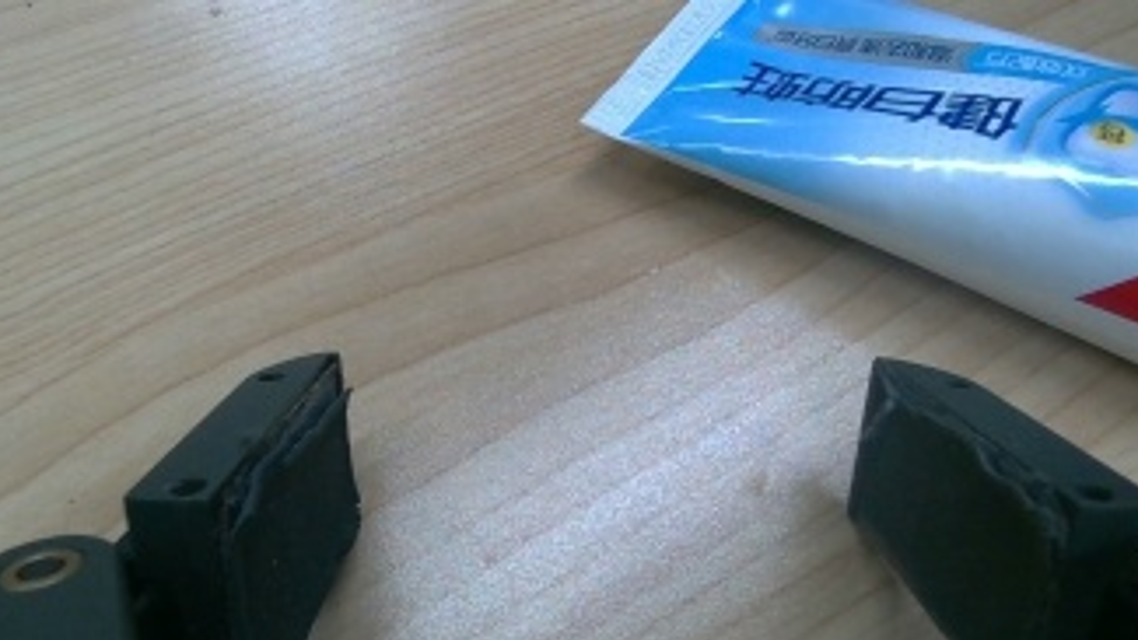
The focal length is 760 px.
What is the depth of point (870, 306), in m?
0.123
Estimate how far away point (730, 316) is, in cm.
12.2
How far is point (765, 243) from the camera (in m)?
0.128
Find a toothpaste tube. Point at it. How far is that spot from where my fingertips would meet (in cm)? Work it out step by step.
Where the fingertips would meet: at (590, 387), depth ≈ 10.8 cm
Toothpaste tube: at (1024, 159), depth ≈ 10.5 cm
Ahead = object depth - fingertip depth = 10.5 - 10.8 = -0.3 cm
Right of the fingertips ≈ 6.1 cm
Down from the fingertips ≈ -3.2 cm
Total distance = √(ahead² + right² + down²) = √((-0.3)² + 6.1² + (-3.2)²) = 6.9 cm
